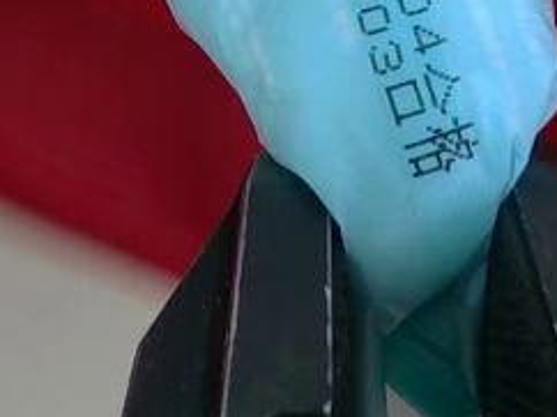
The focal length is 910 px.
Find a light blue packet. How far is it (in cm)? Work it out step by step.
Position in the image: (351, 58)
Edge pixels: (260, 141), (556, 19)
Size in the image = √((556 − 260)² + (141 − 19)²) = 320 px
Actual size ≈ 2.8 cm
Distance = focal length × actual size / size in the image = 910 × 2.8 / 320 = 8.0 cm
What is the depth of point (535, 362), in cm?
6.4
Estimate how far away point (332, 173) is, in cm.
7.3
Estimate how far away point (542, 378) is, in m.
0.062
